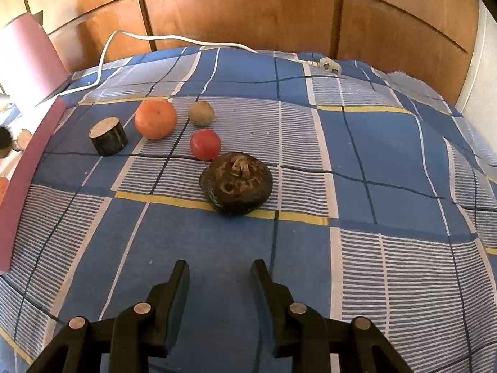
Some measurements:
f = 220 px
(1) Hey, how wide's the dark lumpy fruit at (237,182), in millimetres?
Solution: ~45 millimetres
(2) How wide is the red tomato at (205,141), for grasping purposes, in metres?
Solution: ~0.025 metres
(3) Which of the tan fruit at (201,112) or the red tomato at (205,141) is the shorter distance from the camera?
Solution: the red tomato
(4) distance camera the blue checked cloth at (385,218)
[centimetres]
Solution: ~13.3 centimetres
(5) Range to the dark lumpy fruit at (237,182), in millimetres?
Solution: ~134 millimetres
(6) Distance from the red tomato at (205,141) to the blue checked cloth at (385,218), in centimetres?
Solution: ~15.3 centimetres
